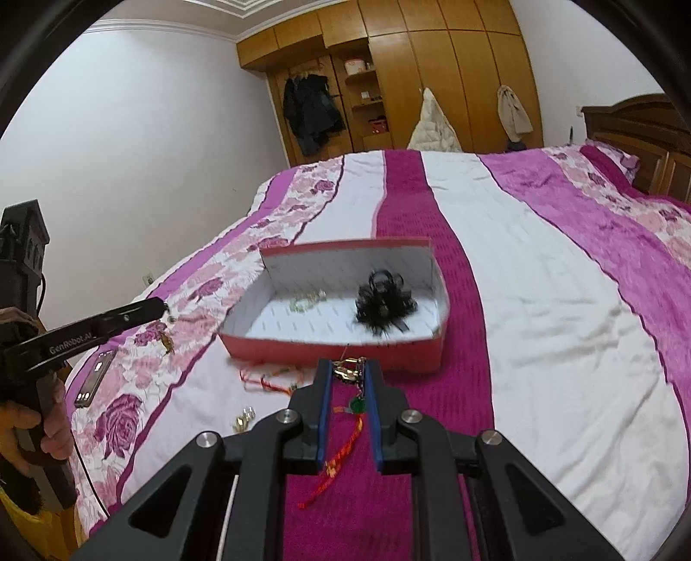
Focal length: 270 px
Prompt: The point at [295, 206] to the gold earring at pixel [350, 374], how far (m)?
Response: 0.99 m.

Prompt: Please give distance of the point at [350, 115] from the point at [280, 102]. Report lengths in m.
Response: 0.95 m.

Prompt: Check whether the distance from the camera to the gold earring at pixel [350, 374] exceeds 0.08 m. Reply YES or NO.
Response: YES.

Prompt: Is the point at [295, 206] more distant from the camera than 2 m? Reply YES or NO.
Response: NO.

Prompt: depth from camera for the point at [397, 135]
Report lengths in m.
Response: 2.18 m.

